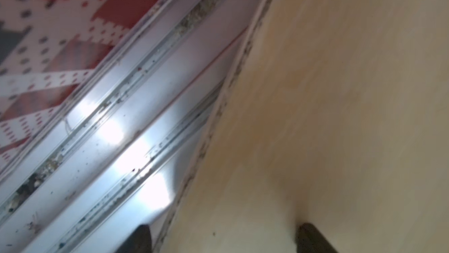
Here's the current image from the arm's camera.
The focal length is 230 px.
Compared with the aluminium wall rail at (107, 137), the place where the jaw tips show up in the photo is lower.
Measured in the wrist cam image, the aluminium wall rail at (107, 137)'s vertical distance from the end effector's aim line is 0.01 m up.
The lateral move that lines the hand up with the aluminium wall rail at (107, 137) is 0.07 m left.
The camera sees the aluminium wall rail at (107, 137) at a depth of 0.14 m.
